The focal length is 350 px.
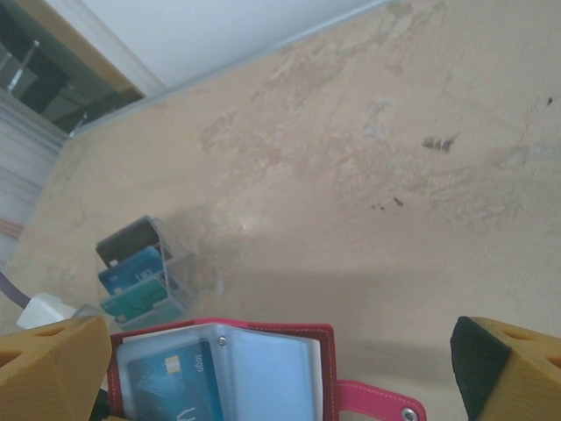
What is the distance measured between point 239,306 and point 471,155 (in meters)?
0.278

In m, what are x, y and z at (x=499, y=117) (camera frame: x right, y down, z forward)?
(0.214, -0.088, 0.332)

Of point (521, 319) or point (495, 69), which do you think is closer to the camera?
point (521, 319)

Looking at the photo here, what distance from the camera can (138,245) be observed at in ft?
1.350

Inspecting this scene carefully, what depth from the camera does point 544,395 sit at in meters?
0.063

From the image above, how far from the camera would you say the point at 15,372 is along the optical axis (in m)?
0.064

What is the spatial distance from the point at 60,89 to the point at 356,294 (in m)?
3.016

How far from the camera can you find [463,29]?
40.5 cm

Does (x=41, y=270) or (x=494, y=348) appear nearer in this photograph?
(x=494, y=348)

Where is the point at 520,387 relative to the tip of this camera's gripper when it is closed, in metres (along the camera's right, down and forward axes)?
(0.048, 0.002, -0.025)

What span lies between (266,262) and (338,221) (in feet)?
0.302

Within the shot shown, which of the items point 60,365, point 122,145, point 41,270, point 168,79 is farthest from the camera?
point 168,79

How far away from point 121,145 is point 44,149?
0.293 m

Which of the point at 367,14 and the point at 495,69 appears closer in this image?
the point at 495,69

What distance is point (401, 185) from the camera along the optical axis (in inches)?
13.71

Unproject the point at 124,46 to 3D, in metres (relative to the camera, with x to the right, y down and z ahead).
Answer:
(-0.321, -0.337, 0.716)

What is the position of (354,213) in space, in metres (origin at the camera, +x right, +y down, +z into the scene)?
(0.079, 0.005, 0.358)

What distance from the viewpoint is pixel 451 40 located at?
405 millimetres

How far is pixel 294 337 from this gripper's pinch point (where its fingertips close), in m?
0.131

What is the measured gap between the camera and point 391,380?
272 millimetres

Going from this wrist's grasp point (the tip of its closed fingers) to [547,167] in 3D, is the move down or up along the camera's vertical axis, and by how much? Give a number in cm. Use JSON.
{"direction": "up", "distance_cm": 6.9}

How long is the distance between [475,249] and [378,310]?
9.6cm

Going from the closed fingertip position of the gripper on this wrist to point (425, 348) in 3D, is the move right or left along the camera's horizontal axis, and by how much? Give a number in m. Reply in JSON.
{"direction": "right", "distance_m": 0.116}

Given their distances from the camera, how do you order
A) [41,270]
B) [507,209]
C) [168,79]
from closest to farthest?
[507,209], [41,270], [168,79]

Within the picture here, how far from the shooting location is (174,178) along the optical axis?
0.539 meters

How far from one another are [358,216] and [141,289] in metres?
0.251

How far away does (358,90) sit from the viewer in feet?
1.442
